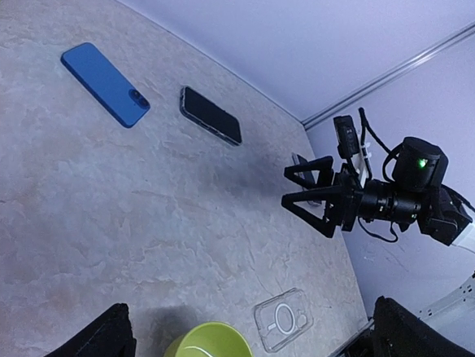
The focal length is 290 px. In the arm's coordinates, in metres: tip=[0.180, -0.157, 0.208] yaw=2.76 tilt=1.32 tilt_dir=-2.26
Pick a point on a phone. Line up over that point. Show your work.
Phone: at (84, 59)
Where the gripper would land: (72, 338)
Offset right in the image: about -0.119 m (measured in the arm's xy plane; from this camera angle, the point appears right of the landing spot)
Offset up in the image: about 0.321 m
Image right, in the arm's axes = (cos(yaw), sin(yaw)) = (cos(2.76), sin(2.76)) = (-0.928, 0.372)
Image up, in the arm's axes = (-sin(yaw), cos(yaw)) = (-0.372, -0.928)
Move = offset right * image right + offset up * image up = -0.119 * (-0.928, 0.372) + 0.321 * (-0.372, -0.928) = (-0.009, -0.342) m
Goal = tip + move = (0.180, -0.157) + (-0.009, -0.342) = (0.171, -0.499) m
Length of the move = sqrt((-0.009)^2 + (-0.342)^2) = 0.342 m
Lined up before moving (within 0.02 m)? 0.342 >= 0.02, so no
